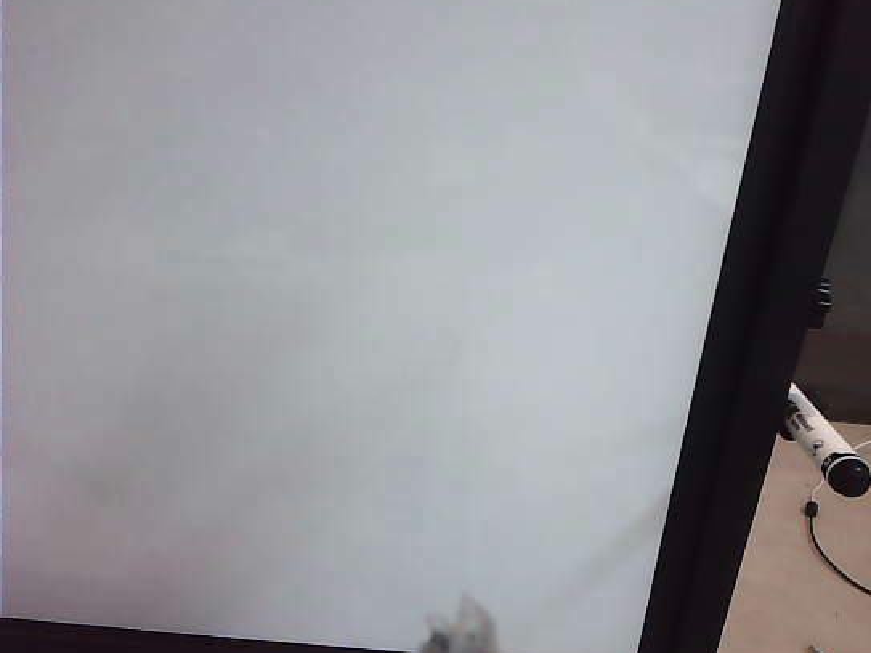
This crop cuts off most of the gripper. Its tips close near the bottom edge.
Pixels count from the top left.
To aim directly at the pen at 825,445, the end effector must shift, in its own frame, down.
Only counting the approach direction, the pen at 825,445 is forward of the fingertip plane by 16.7 centimetres.
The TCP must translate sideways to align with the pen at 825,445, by 12.4 centimetres right.
